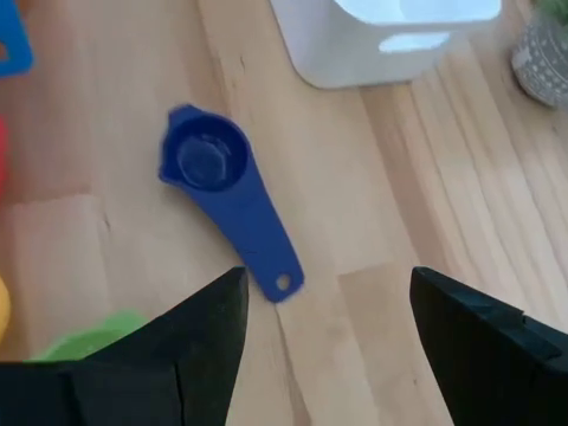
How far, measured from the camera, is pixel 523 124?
36.5 centimetres

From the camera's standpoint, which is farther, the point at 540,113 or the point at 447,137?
the point at 540,113

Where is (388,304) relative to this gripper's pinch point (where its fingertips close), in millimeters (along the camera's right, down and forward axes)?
(60, 47, 164)

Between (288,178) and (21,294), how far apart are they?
0.565 ft

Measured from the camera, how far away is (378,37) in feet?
0.796

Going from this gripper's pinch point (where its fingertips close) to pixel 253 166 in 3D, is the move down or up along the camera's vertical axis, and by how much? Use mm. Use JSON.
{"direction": "up", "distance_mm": 49}

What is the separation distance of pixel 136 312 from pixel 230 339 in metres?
0.159

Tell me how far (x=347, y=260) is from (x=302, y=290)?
0.040m

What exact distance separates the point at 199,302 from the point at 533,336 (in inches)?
2.48

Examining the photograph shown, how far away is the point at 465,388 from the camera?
7.7 cm

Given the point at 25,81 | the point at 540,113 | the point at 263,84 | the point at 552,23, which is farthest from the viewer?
the point at 540,113

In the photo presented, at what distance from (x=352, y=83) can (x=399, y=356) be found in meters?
0.211

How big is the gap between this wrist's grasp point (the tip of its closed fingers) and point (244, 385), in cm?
15.3

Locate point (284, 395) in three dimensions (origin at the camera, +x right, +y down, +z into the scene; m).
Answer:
(0.001, 0.113, 0.235)

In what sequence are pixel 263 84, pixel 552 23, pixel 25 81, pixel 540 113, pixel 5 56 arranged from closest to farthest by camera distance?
pixel 5 56 → pixel 25 81 → pixel 263 84 → pixel 552 23 → pixel 540 113

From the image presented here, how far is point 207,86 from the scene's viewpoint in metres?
0.277

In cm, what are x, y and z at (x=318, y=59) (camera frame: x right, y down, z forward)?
(2.5, -11.0, 27.3)

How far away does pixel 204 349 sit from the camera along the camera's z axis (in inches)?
2.70

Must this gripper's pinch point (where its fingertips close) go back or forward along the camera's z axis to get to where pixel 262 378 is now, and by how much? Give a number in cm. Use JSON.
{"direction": "forward", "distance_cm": 12.5}

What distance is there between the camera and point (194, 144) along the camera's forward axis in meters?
0.249

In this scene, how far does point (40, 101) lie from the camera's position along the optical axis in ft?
0.789

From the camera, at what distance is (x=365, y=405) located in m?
0.248

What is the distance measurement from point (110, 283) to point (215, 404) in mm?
169

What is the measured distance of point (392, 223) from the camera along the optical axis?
291 millimetres

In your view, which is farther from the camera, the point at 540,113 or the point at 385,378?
the point at 540,113

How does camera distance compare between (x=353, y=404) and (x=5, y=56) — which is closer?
(x=5, y=56)

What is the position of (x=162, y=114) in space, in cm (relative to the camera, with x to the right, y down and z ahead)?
(-8.1, -6.7, 26.1)
